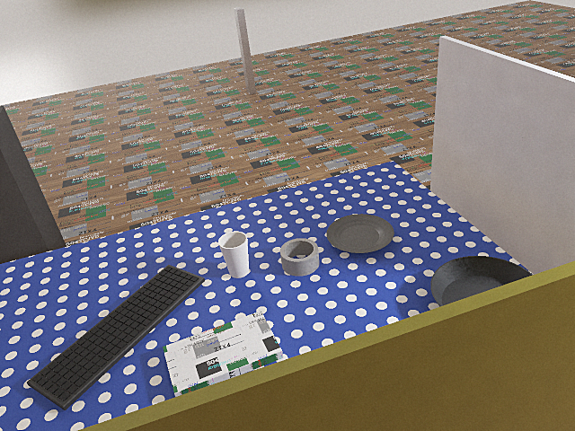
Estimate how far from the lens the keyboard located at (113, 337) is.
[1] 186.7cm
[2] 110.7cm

[2] 110.7cm

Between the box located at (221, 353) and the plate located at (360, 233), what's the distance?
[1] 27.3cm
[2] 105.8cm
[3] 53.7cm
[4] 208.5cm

[3] 53.7cm

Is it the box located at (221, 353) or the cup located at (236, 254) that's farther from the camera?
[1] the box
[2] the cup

[2] the cup

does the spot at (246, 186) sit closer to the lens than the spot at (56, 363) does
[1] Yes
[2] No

[2] No

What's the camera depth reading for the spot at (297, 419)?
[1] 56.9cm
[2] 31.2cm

[1] 56.9cm

